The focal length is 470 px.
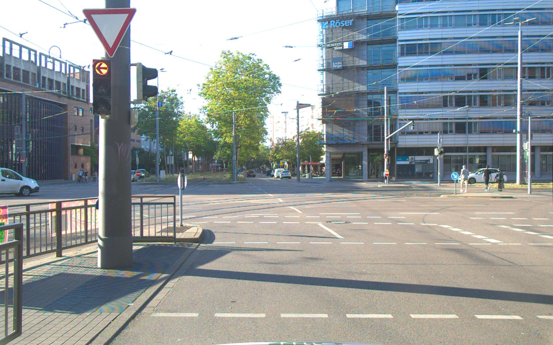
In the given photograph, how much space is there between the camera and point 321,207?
1945cm

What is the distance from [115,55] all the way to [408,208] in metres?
14.2

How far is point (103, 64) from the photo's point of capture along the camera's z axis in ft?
23.3

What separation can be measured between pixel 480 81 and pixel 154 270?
60046 mm

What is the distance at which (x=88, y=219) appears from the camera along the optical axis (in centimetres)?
911

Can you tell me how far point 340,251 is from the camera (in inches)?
352

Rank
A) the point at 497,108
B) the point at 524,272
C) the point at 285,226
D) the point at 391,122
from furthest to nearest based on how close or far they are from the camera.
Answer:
the point at 391,122
the point at 497,108
the point at 285,226
the point at 524,272

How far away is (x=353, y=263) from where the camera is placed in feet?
25.8

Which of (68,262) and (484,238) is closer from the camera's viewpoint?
(68,262)

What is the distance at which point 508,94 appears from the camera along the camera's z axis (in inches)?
2331

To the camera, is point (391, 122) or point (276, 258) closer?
point (276, 258)

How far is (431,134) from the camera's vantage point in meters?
59.8

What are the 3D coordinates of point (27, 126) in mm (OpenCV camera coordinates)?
(-36973, -5982, 67739)

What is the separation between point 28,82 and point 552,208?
77928mm

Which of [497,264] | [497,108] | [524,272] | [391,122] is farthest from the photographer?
[391,122]

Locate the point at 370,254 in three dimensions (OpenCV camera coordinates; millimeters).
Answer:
(1675, 1509, 8665)

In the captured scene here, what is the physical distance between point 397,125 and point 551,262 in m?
54.2

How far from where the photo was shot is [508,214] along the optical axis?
55.0ft

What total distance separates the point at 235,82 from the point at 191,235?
2328 inches

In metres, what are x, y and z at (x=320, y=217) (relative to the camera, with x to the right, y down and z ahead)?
(1.33, 1.52, 15.58)

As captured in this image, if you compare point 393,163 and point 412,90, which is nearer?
point 412,90

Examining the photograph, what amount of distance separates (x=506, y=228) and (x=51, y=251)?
11.4 metres

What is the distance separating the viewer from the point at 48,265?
298 inches
